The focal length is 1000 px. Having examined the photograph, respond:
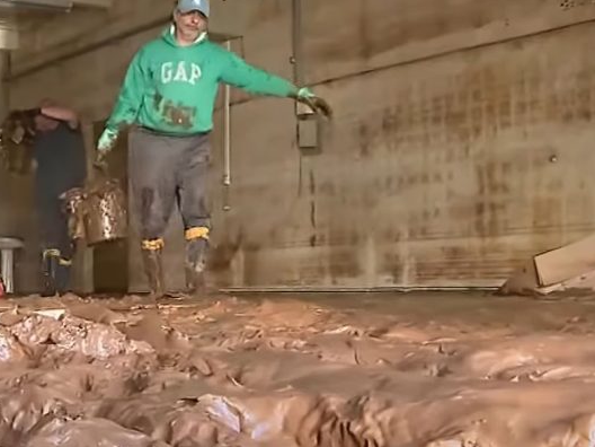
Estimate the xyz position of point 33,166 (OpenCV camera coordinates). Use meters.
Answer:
(-2.44, -0.52, 9.20)

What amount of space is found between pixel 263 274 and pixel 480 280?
2.01 metres

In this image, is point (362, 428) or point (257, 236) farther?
point (257, 236)

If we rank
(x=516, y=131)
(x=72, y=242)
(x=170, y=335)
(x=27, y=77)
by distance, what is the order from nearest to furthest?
1. (x=170, y=335)
2. (x=516, y=131)
3. (x=72, y=242)
4. (x=27, y=77)

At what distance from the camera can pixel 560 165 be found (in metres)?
5.06

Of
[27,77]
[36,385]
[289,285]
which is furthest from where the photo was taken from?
[27,77]

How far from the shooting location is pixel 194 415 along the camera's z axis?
1.93m

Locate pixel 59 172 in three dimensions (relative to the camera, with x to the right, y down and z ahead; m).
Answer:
(-1.98, -0.43, 8.28)

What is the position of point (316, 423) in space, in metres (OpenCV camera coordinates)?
(0.04, 0.38, 1.90)

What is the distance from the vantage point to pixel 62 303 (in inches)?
163

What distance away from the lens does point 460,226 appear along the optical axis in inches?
220

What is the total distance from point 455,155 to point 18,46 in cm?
589

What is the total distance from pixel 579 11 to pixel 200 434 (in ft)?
12.3

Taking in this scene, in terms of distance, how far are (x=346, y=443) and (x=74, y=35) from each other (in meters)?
7.89

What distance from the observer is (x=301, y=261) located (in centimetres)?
671

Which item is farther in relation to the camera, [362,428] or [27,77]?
[27,77]

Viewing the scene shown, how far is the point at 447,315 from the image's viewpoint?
346cm

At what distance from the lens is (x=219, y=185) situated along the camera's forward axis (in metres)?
7.42

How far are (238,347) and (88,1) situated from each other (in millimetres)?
6278

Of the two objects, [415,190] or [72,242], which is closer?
[415,190]

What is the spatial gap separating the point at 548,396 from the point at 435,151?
4.09 meters

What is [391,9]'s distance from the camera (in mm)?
6045

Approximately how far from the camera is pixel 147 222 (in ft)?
17.5
